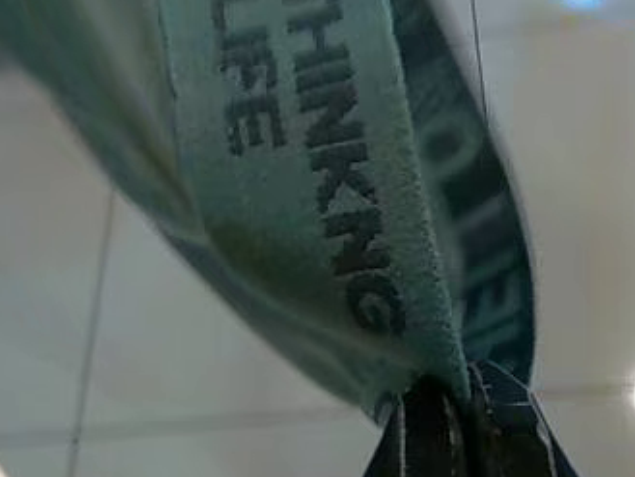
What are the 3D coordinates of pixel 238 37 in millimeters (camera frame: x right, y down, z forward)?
(-11, -29, 116)

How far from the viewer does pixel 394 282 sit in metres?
0.104

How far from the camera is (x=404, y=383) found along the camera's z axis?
0.105m

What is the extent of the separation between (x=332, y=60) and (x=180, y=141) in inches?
1.10

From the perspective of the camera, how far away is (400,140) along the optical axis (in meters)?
0.103

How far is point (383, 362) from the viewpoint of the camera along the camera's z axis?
106 mm

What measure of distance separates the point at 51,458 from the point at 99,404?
80mm

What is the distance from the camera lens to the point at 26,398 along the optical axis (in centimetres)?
96.2

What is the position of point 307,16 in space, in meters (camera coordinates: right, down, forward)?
(-0.001, -0.030, 0.111)

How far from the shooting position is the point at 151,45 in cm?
12.4

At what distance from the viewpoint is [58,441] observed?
0.929 metres

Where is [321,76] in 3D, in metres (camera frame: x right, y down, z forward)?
(0.001, -0.022, 0.109)

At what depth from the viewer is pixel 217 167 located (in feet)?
0.386

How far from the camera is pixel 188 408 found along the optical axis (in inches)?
36.20
